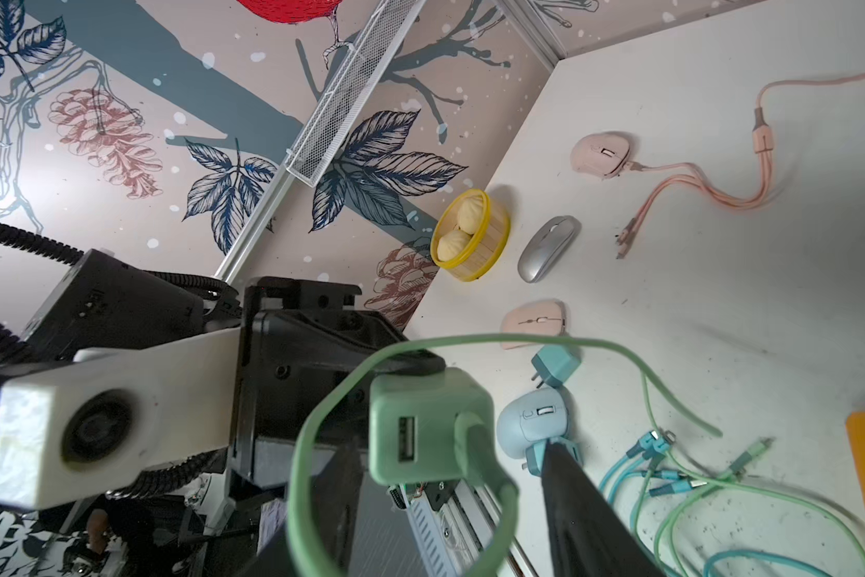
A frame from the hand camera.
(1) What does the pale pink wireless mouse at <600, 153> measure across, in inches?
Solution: I'd say 3.3 in.
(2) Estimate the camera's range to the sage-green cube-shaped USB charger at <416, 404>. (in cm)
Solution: Roughly 10.9 cm.
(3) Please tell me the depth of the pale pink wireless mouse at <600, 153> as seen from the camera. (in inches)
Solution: It's roughly 20.5 in from the lens.
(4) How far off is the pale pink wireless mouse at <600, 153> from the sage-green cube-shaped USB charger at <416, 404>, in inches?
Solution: Roughly 20.1 in in a straight line.
